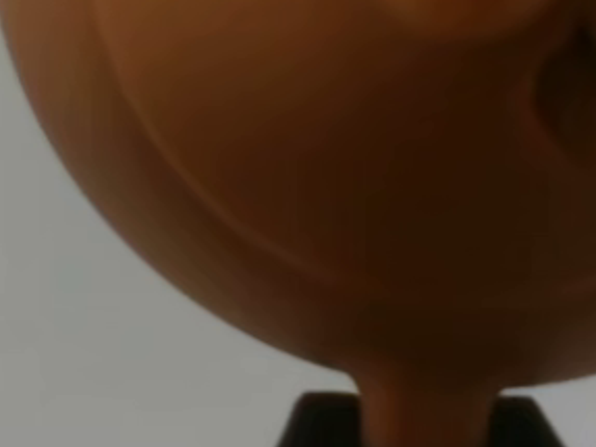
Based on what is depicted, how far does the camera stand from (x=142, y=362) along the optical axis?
373 millimetres

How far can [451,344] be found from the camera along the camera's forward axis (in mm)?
105

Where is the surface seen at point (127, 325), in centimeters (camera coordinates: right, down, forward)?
(-4.9, 2.9, 37.4)

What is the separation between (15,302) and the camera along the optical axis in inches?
14.83

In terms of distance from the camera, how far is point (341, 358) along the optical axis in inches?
4.26

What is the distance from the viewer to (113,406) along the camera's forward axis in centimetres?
37.3

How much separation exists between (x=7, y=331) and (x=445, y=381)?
11.32 inches

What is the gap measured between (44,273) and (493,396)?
0.927 ft

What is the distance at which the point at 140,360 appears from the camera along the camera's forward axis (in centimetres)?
37.3

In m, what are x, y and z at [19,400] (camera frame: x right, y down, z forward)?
(-0.079, 0.050, 0.376)

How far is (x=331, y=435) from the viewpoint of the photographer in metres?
0.110

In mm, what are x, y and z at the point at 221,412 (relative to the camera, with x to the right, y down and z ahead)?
(-22, 54, 370)

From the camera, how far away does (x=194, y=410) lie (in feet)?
1.216

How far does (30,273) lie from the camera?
0.376 meters
